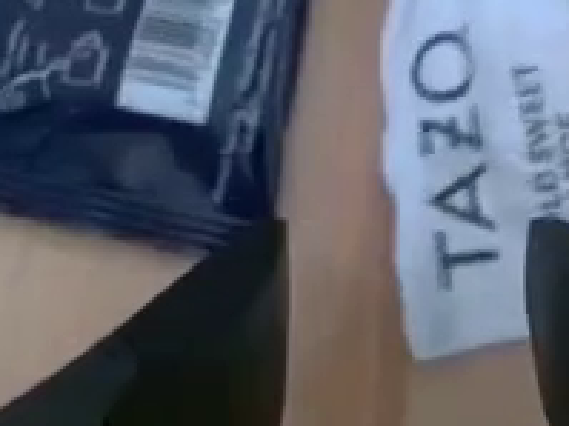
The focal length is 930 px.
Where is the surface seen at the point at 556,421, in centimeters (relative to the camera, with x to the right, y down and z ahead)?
(2.8, 2.1, 9.7)

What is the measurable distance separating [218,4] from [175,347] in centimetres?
6.6

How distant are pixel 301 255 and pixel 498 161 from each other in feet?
0.099

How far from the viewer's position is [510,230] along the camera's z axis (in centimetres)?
12.6

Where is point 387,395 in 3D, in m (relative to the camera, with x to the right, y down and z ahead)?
(0.014, 0.024, 0.124)

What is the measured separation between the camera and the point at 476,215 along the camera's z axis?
0.126 metres

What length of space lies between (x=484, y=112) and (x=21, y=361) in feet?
0.233

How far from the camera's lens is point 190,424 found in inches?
2.58

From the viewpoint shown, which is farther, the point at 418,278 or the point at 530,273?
the point at 418,278

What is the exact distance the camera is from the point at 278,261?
0.097 meters

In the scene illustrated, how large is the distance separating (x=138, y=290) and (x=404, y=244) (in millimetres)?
36

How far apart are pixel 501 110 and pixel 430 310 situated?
0.097ft

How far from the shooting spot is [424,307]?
0.125 metres

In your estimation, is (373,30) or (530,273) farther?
(373,30)

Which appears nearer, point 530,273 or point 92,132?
point 530,273

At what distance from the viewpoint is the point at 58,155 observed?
0.126 m

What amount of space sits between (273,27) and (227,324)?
0.060 metres

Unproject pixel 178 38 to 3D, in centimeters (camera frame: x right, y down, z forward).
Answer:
(-1.5, -2.4, 12.8)

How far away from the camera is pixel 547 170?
0.415 feet

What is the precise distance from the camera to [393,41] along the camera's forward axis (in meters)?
0.130

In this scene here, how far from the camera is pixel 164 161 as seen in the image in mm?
125
